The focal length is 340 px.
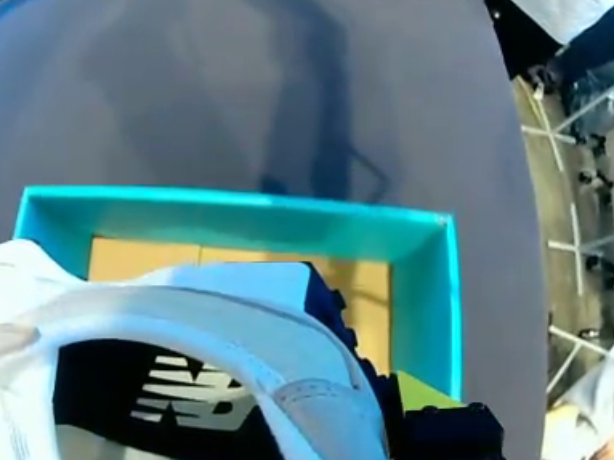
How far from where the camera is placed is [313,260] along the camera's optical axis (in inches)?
14.51

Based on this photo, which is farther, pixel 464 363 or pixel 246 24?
pixel 246 24

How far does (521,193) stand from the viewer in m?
0.424

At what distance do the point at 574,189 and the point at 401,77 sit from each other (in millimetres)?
1554

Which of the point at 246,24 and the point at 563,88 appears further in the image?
the point at 563,88

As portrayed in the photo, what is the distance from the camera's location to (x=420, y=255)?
0.290 metres

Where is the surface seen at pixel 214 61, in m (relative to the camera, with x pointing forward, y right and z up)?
(0.438, -0.144, 0.240)

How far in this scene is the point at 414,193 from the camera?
1.326 feet

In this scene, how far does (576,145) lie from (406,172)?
1811mm

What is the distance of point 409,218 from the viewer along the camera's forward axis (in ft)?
0.799

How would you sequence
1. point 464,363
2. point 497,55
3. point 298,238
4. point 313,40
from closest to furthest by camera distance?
point 298,238 < point 464,363 < point 313,40 < point 497,55

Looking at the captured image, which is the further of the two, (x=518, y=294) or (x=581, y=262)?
(x=581, y=262)

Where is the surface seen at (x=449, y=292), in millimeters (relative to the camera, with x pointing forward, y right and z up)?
(232, 104, -46)

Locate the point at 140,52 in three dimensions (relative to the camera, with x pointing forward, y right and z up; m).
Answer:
(0.437, -0.276, 0.276)

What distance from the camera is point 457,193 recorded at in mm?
411

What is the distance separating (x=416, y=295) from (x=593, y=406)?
0.822 meters

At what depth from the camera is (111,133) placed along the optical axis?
0.395 meters

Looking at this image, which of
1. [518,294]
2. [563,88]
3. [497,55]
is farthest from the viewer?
[563,88]

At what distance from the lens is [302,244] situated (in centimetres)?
33.4

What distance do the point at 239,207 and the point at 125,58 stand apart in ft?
1.312

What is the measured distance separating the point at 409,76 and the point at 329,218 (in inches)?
13.06

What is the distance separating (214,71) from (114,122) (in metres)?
0.156

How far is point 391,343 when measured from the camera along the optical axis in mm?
346
